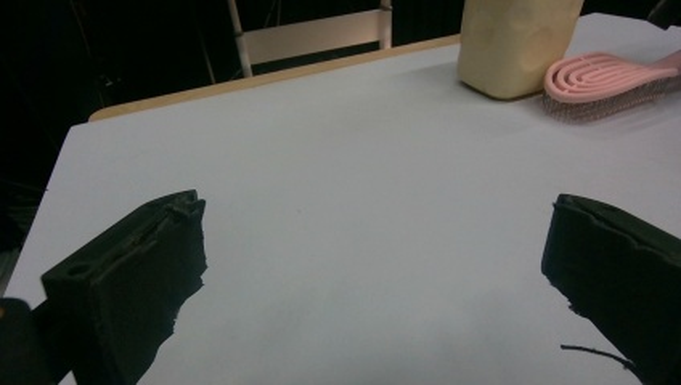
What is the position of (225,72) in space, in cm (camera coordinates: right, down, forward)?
(-56.2, -58.8, 170.0)

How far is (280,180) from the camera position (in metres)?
0.27

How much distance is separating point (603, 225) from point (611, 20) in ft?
2.19

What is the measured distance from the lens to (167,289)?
0.07m

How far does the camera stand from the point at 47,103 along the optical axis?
1.09 meters

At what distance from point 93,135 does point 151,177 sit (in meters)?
0.13

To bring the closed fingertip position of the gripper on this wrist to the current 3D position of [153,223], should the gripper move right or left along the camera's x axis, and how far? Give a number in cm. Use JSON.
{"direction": "left", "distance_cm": 4.9}

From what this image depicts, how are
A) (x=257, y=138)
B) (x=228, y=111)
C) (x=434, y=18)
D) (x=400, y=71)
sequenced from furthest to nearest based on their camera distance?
(x=434, y=18) > (x=400, y=71) > (x=228, y=111) > (x=257, y=138)

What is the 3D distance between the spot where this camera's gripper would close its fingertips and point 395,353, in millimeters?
81

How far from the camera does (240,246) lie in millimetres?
218

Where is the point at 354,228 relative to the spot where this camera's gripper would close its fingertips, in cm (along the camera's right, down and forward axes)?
(-0.1, 1.5, 11.0)

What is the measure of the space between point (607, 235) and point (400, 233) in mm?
148

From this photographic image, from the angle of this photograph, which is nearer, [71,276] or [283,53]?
[71,276]

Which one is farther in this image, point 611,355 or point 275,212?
point 275,212

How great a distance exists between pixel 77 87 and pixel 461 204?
4.290ft

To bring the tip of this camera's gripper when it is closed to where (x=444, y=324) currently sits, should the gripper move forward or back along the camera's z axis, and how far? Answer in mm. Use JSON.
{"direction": "forward", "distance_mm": 54}

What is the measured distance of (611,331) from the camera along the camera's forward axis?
2.89 inches

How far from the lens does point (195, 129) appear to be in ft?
1.14

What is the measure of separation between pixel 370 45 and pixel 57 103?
1436 millimetres

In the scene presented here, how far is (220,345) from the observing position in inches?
6.58

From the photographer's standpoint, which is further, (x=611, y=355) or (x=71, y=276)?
(x=611, y=355)

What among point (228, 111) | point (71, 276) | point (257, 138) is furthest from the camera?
point (228, 111)

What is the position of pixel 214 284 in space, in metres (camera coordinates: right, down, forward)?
(-0.071, 0.052, 0.196)

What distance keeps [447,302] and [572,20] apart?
0.980 ft

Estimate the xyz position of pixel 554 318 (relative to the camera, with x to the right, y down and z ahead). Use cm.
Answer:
(10.3, 6.0, 16.7)

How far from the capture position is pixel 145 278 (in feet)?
0.22

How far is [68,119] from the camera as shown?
114.4cm
